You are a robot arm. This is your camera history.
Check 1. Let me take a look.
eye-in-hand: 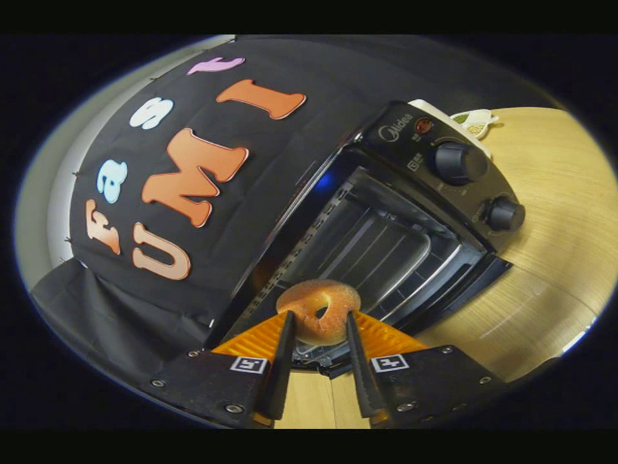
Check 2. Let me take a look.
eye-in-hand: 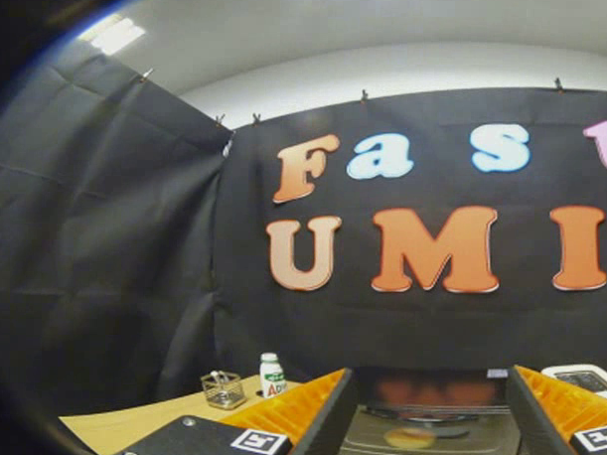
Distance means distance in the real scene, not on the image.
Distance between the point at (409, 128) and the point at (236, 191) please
0.656 m.

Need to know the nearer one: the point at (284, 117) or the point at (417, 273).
The point at (417, 273).

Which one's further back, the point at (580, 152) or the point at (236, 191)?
The point at (236, 191).

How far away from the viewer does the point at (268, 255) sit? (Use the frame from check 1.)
0.145 m.

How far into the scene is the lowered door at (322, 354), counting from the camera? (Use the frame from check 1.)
0.219 m.

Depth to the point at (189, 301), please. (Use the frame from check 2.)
1.124 m.

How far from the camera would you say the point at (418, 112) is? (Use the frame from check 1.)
0.107 m.

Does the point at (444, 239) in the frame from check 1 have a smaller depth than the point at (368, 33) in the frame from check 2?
Yes.

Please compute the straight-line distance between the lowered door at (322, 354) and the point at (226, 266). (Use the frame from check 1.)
0.510 m.

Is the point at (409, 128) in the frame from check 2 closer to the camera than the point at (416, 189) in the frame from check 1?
No.

